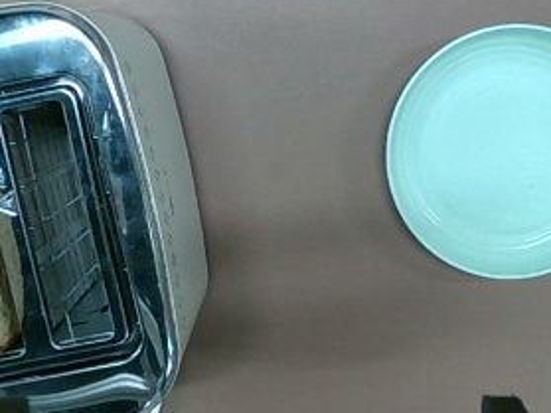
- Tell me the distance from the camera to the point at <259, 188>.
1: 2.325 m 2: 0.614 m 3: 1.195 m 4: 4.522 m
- 2
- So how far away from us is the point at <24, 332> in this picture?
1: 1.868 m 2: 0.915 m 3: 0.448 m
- 3
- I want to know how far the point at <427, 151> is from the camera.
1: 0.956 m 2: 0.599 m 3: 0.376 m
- 2
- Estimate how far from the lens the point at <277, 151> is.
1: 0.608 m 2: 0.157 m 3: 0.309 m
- 1
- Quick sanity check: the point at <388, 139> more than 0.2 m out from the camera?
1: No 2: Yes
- 2
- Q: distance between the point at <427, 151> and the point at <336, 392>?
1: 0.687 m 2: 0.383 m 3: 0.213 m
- 3
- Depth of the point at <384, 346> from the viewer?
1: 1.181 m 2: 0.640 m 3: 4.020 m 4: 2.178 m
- 2
